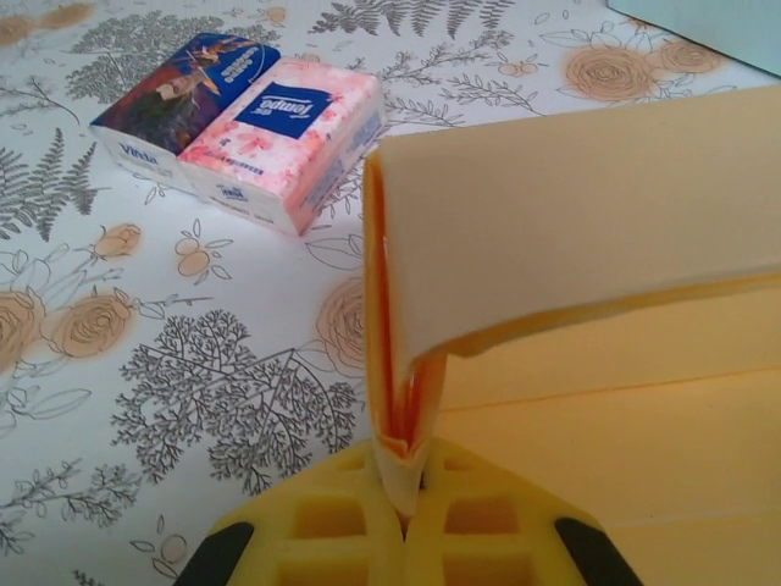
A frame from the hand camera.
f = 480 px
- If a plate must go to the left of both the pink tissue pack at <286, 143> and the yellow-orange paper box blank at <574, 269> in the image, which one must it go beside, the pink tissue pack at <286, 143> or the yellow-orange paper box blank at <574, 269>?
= the pink tissue pack
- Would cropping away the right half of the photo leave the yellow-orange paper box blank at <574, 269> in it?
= no
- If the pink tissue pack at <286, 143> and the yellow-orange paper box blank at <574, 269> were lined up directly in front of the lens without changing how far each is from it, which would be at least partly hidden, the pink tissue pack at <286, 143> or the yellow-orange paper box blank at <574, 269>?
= the pink tissue pack
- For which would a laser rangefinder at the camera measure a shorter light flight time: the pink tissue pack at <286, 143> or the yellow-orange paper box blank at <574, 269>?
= the yellow-orange paper box blank
